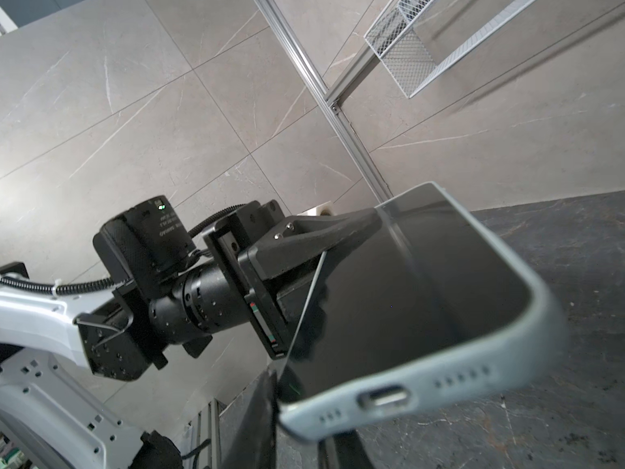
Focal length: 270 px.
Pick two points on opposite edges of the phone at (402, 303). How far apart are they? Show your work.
Actual span ≈ 7.2 cm
Edges: (295, 332), (530, 269)
Span in pixels = √((530 - 295)² + (332 - 269)²) = 243 px
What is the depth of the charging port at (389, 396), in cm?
5.8
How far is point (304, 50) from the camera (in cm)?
79.9
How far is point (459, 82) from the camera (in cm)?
52.2
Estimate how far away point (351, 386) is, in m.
0.063
